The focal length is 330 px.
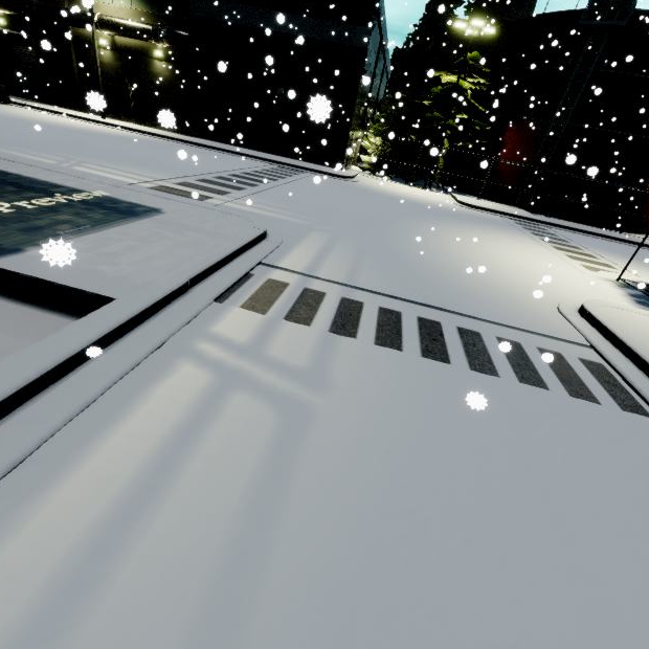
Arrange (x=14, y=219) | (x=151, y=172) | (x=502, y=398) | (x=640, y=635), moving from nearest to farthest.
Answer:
(x=640, y=635), (x=502, y=398), (x=14, y=219), (x=151, y=172)

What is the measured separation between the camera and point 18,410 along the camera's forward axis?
2753 mm

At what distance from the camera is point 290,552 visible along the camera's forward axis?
230 centimetres

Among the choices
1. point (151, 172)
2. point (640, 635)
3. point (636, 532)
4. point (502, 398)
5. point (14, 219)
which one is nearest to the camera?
point (640, 635)

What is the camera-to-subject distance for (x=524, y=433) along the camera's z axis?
3.81 metres

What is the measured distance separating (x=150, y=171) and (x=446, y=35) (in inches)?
1109

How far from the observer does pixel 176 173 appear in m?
13.4

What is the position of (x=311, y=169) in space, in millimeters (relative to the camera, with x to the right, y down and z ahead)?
(-862, -10385, 22225)

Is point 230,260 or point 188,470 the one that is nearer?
point 188,470

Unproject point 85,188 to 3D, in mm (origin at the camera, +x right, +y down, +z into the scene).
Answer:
(-5775, -3278, 8037)

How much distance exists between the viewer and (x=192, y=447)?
9.32 ft

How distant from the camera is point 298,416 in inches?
134

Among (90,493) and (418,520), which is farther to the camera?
(418,520)

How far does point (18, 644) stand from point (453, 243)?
41.2 ft

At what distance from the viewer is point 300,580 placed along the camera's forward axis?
2.18 meters

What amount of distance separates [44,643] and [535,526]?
3386 mm

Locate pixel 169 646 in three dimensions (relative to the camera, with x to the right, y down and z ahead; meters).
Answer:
(-0.83, 1.72, 1.81)

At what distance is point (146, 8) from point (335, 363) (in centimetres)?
3222

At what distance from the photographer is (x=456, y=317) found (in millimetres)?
6302

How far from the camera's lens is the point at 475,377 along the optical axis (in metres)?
4.60

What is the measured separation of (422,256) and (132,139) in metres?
19.9

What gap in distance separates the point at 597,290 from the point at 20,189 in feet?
48.2
